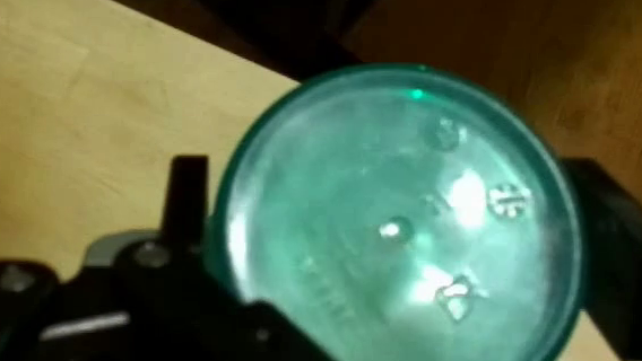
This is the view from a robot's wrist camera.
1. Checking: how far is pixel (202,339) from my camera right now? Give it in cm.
9.5 cm.
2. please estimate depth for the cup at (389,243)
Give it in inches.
5.9 in.
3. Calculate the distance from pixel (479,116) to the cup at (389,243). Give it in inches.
1.2 in.
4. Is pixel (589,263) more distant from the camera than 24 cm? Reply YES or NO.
NO.
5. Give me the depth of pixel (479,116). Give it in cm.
15.7 cm.
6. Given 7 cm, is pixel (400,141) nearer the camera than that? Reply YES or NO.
NO.
